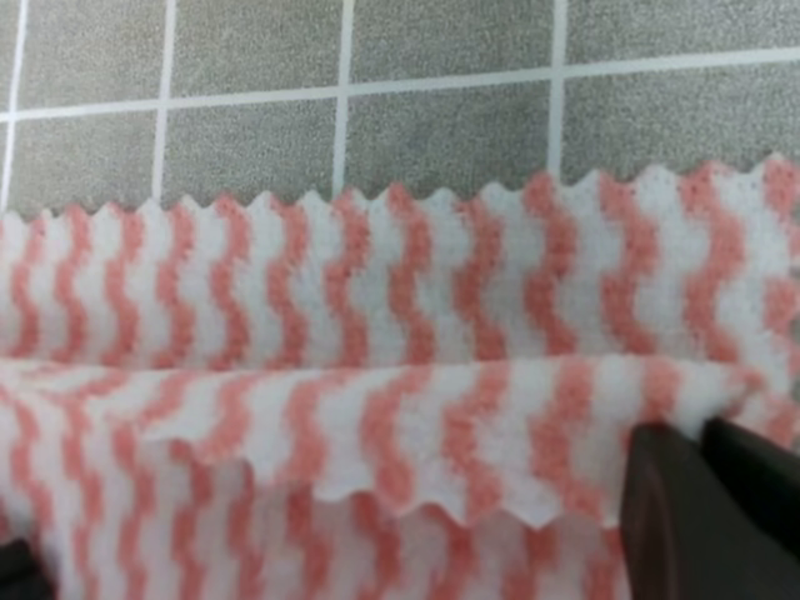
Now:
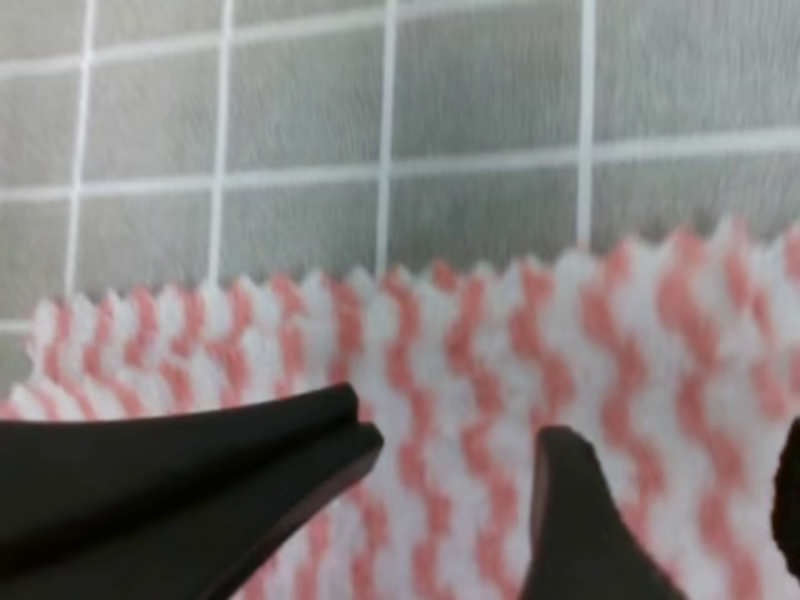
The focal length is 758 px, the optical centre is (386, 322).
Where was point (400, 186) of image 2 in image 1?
[359, 107]
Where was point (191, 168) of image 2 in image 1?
[136, 88]
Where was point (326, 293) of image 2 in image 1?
[274, 215]
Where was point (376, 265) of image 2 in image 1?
[331, 192]
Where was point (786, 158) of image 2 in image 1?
[769, 77]
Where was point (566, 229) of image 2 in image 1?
[535, 153]
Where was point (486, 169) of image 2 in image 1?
[452, 89]
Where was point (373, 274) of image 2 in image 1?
[326, 201]
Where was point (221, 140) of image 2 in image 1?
[169, 59]
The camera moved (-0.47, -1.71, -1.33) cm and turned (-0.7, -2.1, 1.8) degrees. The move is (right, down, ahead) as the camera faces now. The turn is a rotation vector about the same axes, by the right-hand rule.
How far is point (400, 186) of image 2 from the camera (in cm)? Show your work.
Same point in image 1: (359, 107)
Lens distortion: small
With the camera's turn undone = (359, 107) rotated by (0.7, 2.1, -1.8) degrees = (380, 98)
Shift in y = 98 - 186 = -88 px
Pixels from centre = 98 - 322 = -224 px
Depth = (focal length * move down - pixels from centre * move ahead) / shift = (758 * (-1.71) - (-224) * (-1.33)) / (-88) = (-1296.18 - 297.92) / (-88) = -1594.1 / (-88) = 18.1 cm
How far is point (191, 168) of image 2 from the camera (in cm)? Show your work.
Same point in image 1: (136, 88)
Lens distortion: small
With the camera's turn undone = (136, 88) rotated by (0.7, 2.1, -1.8) degrees = (158, 88)
Shift in y = 88 - 168 = -80 px
Pixels from centre = 88 - 322 = -234 px
Depth = (focal length * move down - pixels from centre * move ahead) / shift = (758 * (-1.71) - (-234) * (-1.33)) / (-80) = (-1296.18 - 311.22) / (-80) = -1607.4 / (-80) = 20.1 cm
